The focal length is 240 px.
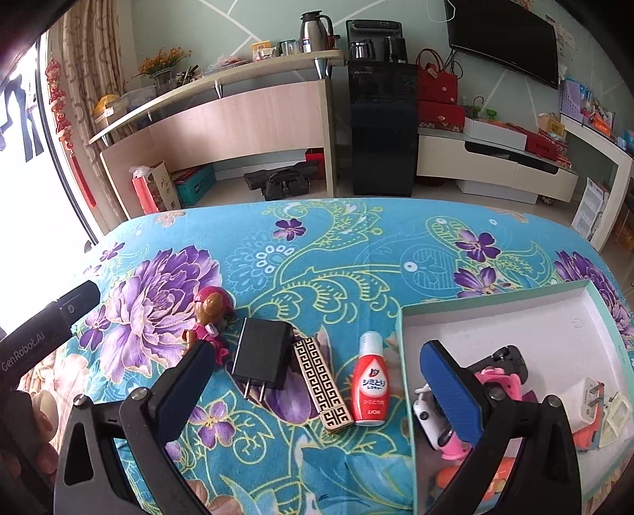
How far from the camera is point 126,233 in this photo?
1.259ft

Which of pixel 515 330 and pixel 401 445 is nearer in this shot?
pixel 401 445

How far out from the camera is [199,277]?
0.27 metres

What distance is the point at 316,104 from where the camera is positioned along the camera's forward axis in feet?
3.47

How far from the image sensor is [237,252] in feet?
0.97

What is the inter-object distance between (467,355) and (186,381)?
0.676 feet

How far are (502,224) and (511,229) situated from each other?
1.8 cm

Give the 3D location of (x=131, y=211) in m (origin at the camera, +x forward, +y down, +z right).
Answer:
(1.128, -0.372, -1.121)

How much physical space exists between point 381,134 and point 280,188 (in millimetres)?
580

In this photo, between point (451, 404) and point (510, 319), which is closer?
point (451, 404)

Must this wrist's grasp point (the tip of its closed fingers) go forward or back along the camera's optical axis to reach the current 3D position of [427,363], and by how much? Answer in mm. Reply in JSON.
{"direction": "back", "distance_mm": 32}

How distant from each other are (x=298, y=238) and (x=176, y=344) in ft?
0.61

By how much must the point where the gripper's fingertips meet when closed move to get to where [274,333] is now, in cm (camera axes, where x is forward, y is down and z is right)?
(5.6, 1.1, -3.4)

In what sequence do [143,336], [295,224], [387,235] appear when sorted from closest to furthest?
[143,336] < [387,235] < [295,224]

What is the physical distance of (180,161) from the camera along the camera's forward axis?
4.367 feet

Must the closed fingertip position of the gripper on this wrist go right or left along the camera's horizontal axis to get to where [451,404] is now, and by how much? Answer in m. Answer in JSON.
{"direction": "right", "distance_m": 0.050}

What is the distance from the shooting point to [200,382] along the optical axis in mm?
87

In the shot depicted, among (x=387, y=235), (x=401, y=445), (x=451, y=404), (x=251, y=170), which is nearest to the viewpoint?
(x=451, y=404)

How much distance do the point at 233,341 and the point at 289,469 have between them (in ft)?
0.41

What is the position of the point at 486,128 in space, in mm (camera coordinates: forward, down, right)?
(895, -776, 921)

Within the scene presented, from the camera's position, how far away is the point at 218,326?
0.687 feet

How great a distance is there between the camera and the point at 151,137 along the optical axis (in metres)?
1.17

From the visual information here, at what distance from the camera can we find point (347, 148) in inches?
51.25

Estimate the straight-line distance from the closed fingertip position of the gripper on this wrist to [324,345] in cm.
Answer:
8.0

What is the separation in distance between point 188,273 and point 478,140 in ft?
4.66

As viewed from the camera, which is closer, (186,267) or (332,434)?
(332,434)

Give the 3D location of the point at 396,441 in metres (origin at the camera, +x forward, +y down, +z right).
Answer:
(0.136, 0.121, 0.058)
